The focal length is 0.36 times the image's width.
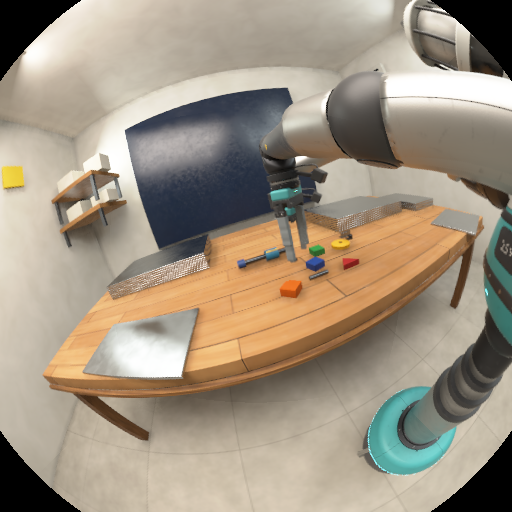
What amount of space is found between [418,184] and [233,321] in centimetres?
277.8

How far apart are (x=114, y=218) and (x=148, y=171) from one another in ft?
2.847

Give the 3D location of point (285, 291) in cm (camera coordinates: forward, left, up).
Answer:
(57.8, -9.3, -11.2)

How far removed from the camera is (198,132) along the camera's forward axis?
1836 mm

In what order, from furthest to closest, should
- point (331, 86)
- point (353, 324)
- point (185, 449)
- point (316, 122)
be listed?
point (331, 86) > point (185, 449) > point (353, 324) > point (316, 122)

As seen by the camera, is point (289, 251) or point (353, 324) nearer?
point (289, 251)

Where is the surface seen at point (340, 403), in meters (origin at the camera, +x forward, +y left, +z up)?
(0.724, -0.463, -0.809)

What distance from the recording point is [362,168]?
253.1 centimetres

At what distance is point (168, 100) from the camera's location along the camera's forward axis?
170.1 cm

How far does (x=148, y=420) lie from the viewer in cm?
77.1

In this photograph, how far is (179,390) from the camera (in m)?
0.386

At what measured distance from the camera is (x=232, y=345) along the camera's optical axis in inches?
17.57

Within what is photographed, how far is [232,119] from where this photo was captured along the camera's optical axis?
1856 mm

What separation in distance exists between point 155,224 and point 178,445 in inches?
88.81

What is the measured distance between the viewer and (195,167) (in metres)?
1.977

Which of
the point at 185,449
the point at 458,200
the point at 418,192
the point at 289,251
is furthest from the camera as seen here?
the point at 418,192

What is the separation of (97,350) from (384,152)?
91.4cm

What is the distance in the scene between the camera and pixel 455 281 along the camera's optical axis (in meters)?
1.062

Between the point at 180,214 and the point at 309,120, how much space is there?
224.6cm

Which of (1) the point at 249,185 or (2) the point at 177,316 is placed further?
(1) the point at 249,185

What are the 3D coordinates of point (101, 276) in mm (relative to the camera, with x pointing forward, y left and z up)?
(2011, 2200, -292)

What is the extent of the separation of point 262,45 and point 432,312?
3298 mm

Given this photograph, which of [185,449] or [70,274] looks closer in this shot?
[185,449]
